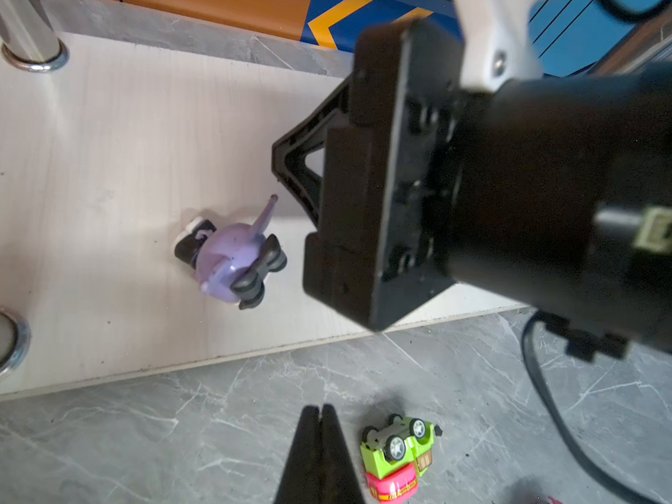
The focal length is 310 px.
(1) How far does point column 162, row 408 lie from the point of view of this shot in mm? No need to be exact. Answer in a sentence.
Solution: The camera's distance to point column 162, row 408 comes out to 186 millimeters.
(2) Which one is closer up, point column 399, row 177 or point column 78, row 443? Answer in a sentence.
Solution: Out of point column 399, row 177 and point column 78, row 443, closest to the camera is point column 399, row 177.
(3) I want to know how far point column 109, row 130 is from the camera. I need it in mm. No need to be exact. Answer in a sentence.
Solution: Seen from the camera, point column 109, row 130 lies at a depth of 171 millimeters.
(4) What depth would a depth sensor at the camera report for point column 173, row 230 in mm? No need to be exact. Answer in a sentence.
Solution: Point column 173, row 230 sits 164 millimeters from the camera.
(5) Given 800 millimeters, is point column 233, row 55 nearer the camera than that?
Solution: yes
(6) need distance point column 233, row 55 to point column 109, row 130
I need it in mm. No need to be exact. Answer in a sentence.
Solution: A straight line from point column 233, row 55 to point column 109, row 130 would be 199 millimeters long.
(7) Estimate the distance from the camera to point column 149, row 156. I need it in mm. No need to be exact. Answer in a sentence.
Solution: The scene depth at point column 149, row 156 is 174 millimeters.
